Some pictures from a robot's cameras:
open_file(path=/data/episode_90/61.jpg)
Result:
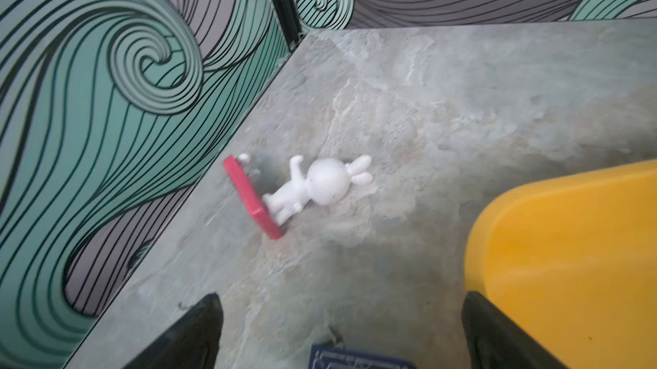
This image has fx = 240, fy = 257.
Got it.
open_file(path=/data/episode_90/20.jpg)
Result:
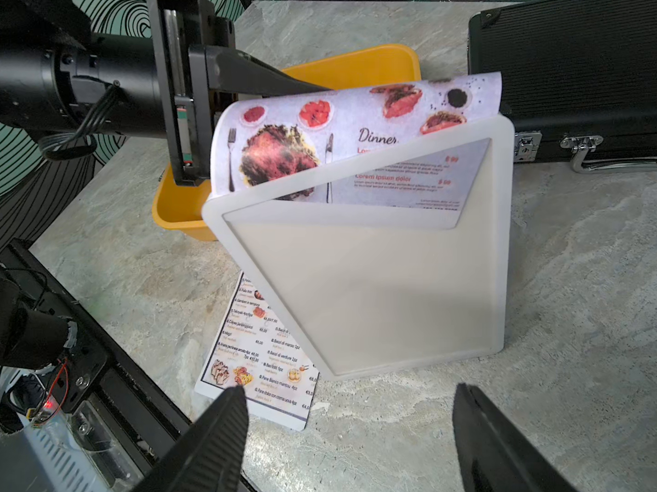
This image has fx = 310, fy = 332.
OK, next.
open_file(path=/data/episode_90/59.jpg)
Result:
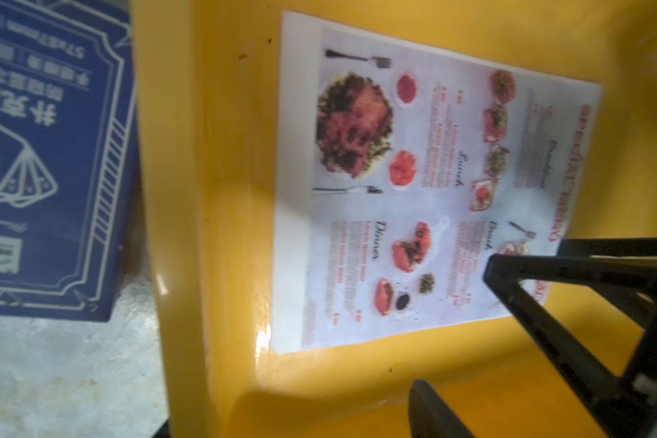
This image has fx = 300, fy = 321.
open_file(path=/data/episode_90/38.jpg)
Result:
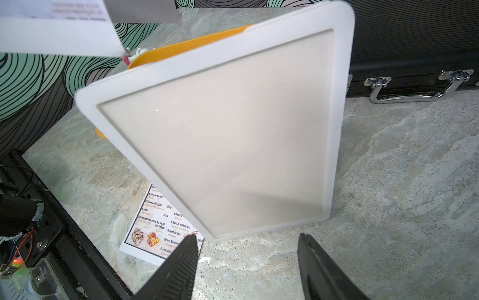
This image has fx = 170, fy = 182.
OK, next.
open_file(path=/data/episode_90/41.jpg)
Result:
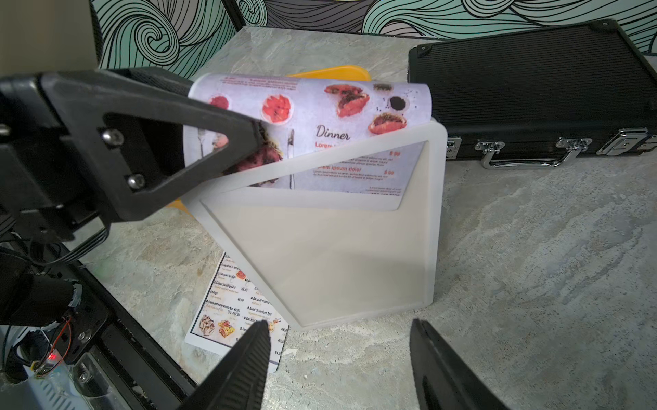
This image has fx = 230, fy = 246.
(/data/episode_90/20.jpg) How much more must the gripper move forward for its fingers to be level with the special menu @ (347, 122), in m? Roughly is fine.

0.10

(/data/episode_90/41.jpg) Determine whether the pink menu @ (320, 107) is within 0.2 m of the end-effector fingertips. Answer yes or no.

yes

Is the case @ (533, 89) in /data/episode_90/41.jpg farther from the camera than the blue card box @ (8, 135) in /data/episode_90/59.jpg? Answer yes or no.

yes

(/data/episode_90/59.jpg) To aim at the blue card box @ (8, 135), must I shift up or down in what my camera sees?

up

